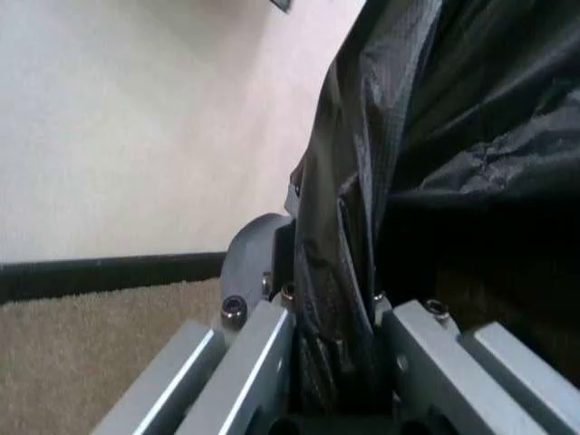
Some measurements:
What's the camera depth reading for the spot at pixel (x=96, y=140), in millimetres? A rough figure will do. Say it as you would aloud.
Three hundred forty-seven millimetres
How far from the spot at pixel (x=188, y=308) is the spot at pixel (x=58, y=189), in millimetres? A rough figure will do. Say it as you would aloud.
Two hundred fifty-five millimetres
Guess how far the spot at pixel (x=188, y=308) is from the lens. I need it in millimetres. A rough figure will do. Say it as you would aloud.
Five hundred thirty-six millimetres
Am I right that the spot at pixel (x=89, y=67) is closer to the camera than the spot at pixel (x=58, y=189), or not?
Yep
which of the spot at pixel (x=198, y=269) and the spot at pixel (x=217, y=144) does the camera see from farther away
The spot at pixel (x=198, y=269)
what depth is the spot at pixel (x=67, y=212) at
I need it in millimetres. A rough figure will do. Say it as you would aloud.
Three hundred seventy-four millimetres
